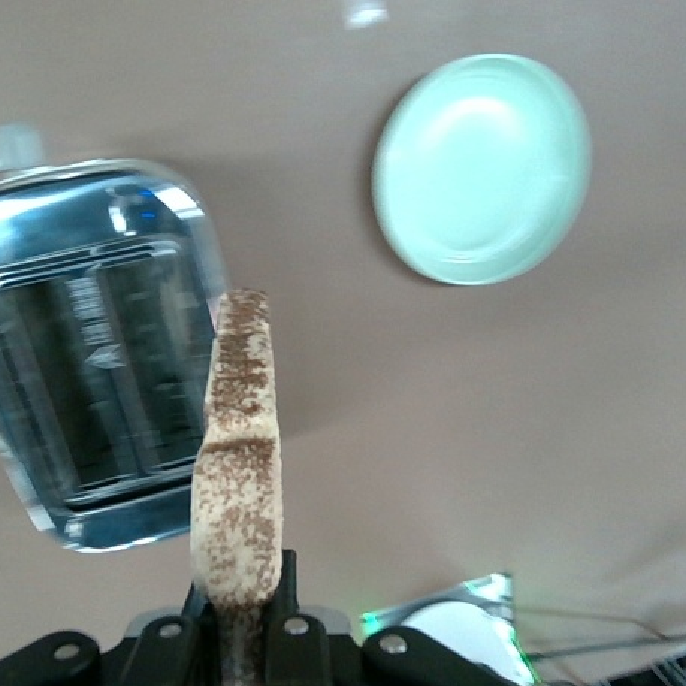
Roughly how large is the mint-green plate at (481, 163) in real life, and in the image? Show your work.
Actual size ≈ 19.8 cm
Edge pixels: (481, 56), (481, 283)
Size in the image = 283 − 56 = 227 px
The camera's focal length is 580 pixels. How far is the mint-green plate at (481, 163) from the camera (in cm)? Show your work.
Distance from the camera = focal length × actual size ÷ size in the image = 580 × 19.8 ÷ 227 = 50.6 cm
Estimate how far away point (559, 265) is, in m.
0.592
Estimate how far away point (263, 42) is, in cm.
46.9
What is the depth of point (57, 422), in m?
0.352
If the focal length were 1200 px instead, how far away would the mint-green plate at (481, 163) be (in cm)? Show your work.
Distance from the camera = focal length × actual size ÷ size in the image = 1200 × 19.8 ÷ 227 = 104.7 cm
